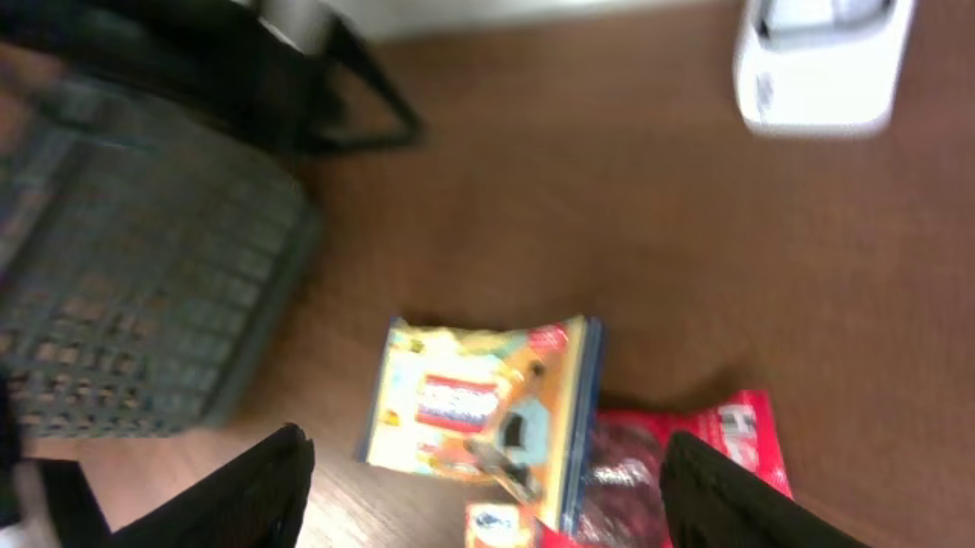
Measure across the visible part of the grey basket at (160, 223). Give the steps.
True size ≈ 32.3 cm
Opposite edges: (49, 435), (199, 127)
Size in the image = √((199 − 49)² + (435 − 127)²) = 343 px
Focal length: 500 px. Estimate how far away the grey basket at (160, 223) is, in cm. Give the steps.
Depth = focal length × true size ÷ size in the image = 500 × 32.3 ÷ 343 = 47.1 cm
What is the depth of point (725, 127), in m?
0.42
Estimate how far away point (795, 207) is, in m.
0.36
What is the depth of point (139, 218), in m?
0.47
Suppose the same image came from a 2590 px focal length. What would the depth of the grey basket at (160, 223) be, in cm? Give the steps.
Depth = focal length × true size ÷ size in the image = 2590 × 32.3 ÷ 343 = 243.9 cm
